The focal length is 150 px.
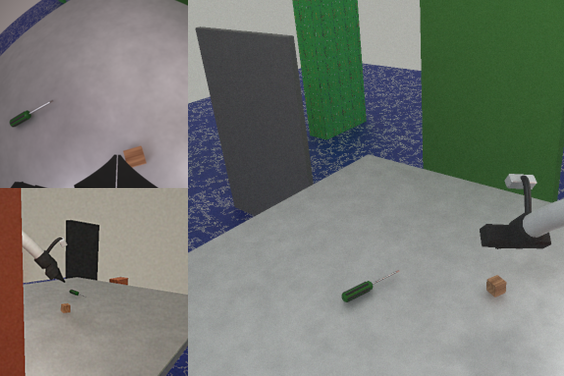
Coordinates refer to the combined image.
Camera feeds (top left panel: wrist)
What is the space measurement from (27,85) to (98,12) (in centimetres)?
37.4

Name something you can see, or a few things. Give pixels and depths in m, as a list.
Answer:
- cube [135, 156]: 0.215 m
- screwdriver [24, 116]: 0.363 m

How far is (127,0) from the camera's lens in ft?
1.618

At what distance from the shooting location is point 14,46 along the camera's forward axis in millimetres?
652

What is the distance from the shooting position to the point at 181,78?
275 mm

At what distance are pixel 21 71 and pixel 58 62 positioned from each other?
0.577 ft

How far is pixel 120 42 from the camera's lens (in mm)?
387

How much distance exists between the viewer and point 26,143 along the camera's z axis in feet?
1.141

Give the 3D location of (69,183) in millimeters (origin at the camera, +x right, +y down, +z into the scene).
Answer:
(-58, 184, 261)

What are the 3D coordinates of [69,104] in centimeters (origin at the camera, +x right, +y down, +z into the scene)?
(-6.1, 2.4, 35.1)

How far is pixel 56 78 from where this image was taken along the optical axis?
16.11 inches

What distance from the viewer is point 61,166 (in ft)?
0.938

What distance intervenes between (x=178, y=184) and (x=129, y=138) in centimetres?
12.9

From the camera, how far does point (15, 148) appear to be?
355 mm

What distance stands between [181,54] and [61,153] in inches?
14.33
